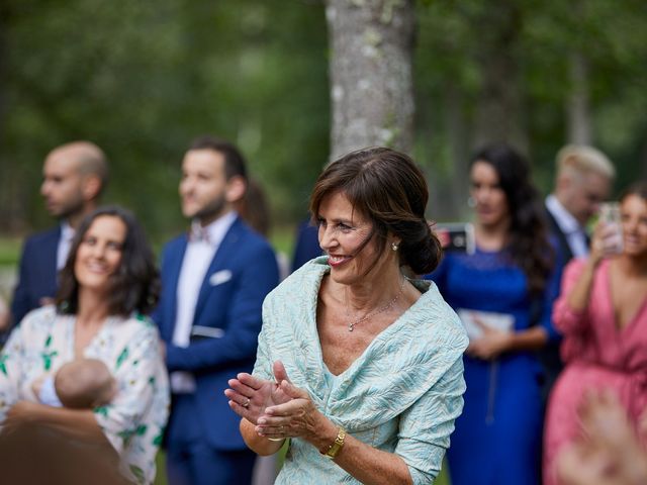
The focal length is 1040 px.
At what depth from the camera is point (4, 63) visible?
23.9 meters

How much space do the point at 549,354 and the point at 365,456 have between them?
349cm

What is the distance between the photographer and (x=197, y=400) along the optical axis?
572 centimetres

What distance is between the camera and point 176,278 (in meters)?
6.04

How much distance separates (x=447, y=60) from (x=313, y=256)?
1070cm

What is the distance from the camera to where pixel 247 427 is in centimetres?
361

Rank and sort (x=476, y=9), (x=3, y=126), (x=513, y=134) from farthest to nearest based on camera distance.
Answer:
(x=3, y=126)
(x=513, y=134)
(x=476, y=9)

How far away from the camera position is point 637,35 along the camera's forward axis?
46.9ft

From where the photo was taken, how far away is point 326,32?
87.4 feet

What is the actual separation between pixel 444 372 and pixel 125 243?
246 cm

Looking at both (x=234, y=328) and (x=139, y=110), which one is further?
(x=139, y=110)

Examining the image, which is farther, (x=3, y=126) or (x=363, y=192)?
(x=3, y=126)

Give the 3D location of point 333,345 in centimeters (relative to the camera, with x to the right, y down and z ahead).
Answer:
(3, 36, 367)

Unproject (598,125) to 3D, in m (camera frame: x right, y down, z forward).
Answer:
(10.54, -4.47, 39.69)

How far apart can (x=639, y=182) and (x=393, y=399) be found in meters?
3.35

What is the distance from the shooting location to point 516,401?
6242 millimetres

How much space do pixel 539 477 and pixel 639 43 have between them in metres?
9.65

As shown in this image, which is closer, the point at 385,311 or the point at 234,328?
the point at 385,311

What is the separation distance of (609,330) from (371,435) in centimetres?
275

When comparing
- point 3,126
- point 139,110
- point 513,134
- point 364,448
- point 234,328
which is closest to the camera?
point 364,448

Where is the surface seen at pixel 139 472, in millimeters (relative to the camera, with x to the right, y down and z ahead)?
(-730, 910, 4102)

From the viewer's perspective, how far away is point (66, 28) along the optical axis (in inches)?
1069

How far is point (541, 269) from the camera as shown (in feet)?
20.9
